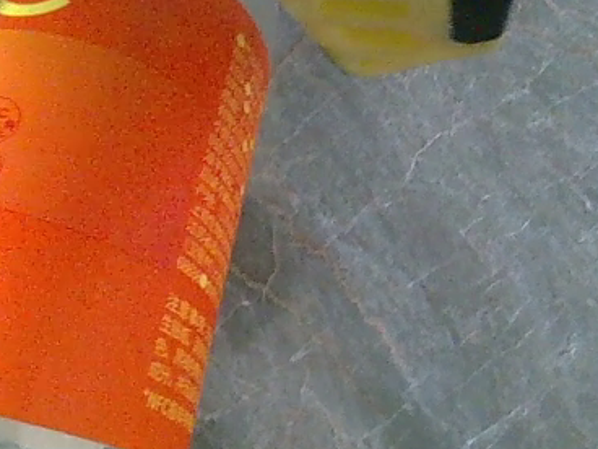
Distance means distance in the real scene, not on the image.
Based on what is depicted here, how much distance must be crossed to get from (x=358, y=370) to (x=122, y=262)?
0.238 ft

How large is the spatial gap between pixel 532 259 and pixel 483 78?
5.1 centimetres

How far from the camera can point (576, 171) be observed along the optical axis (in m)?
0.170

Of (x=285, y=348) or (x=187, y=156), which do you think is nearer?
(x=187, y=156)

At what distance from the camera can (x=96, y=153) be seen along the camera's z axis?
3.45 inches

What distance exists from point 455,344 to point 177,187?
8.3cm

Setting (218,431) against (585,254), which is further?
(585,254)

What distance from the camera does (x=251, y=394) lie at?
136mm

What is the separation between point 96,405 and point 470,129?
0.123m

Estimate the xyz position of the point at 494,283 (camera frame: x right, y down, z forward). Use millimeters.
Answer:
(47, 14, 155)

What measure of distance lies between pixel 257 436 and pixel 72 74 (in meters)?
0.083

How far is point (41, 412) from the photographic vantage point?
0.246ft

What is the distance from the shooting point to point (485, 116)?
0.560 feet

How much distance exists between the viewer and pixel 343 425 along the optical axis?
0.450 ft

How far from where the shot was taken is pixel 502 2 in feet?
0.228

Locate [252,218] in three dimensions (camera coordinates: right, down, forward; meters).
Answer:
(-0.011, -0.001, 0.149)

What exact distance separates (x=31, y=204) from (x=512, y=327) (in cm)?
11.4

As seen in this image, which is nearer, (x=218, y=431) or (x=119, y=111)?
(x=119, y=111)

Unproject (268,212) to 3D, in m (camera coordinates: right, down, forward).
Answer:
(-0.007, -0.003, 0.150)

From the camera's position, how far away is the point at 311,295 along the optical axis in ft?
0.478

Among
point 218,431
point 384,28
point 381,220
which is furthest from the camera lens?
point 381,220

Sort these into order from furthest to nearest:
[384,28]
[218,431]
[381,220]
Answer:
1. [381,220]
2. [218,431]
3. [384,28]

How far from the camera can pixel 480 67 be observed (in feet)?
0.576
